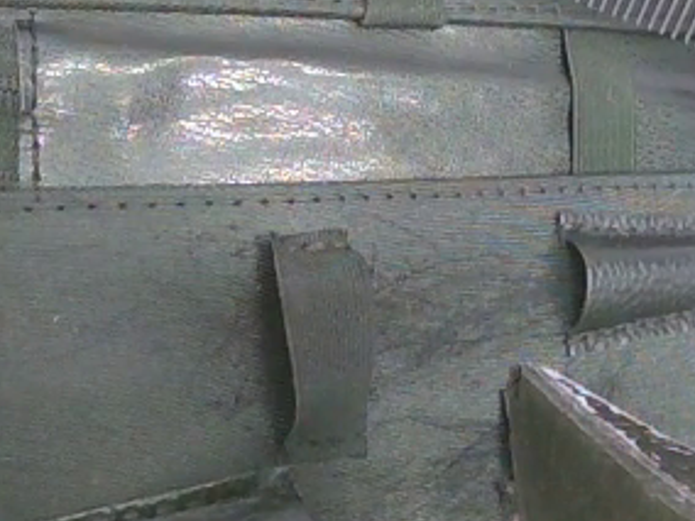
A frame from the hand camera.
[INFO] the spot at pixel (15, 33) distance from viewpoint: 153 mm.
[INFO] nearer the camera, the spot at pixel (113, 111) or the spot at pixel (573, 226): The spot at pixel (113, 111).
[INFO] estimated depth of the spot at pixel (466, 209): 192 mm.
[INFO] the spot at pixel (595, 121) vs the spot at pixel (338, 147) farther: The spot at pixel (595, 121).
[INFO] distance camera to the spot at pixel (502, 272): 194 mm.
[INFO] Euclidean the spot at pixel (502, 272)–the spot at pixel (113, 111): 83 mm.
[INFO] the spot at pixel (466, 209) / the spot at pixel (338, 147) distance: 30 mm.
